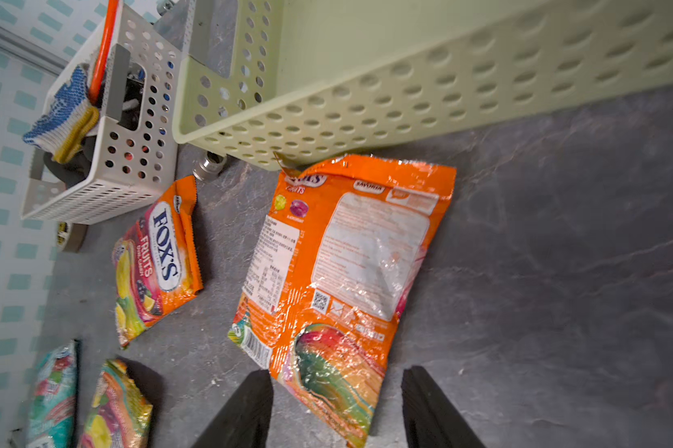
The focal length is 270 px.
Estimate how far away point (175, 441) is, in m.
0.269
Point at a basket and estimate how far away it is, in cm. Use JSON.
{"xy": [135, 156], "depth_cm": 30.9}
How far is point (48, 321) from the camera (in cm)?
53.1
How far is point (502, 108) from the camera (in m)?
0.147
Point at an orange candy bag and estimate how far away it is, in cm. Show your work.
Pixel: (355, 217)
Endpoints: (293, 394), (376, 157)
Apparent span = sqrt((376 - 293)**2 + (394 - 157)**2) = 251 px
Actual span ~ 15.8 cm
Depth = focal length * actual span / apparent span = 270 * 15.8 / 251 = 17.0 cm
